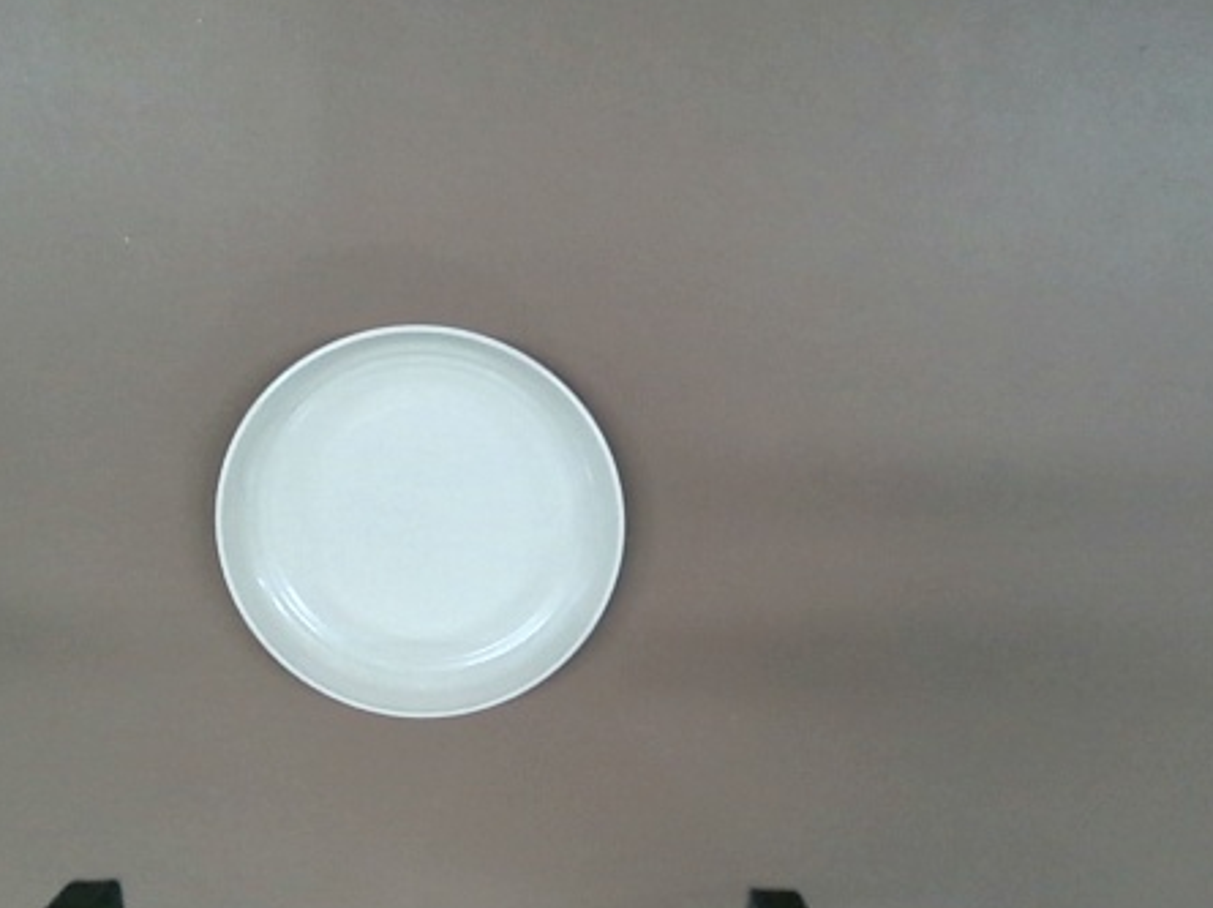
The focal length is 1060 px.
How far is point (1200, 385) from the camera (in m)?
0.52
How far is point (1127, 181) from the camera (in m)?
0.49
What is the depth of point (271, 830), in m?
0.58
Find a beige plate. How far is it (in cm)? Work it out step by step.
Location: (421, 522)
Edge pixels: (213, 522), (625, 522)
Span in the image = 625 - 213 = 412 px
True span ≈ 20.1 cm
Distance = focal length * true span / span in the image = 1060 * 20.1 / 412 = 51.7 cm
